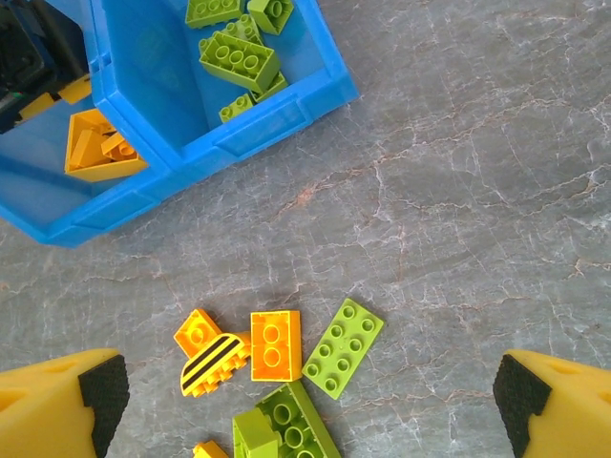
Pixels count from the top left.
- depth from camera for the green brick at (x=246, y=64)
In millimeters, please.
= 310
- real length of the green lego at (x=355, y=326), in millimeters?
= 62
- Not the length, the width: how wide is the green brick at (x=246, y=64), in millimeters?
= 35
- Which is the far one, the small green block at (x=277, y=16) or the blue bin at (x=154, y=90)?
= small green block
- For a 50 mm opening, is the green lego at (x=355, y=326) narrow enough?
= Yes
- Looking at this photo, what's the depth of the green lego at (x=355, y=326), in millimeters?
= 260
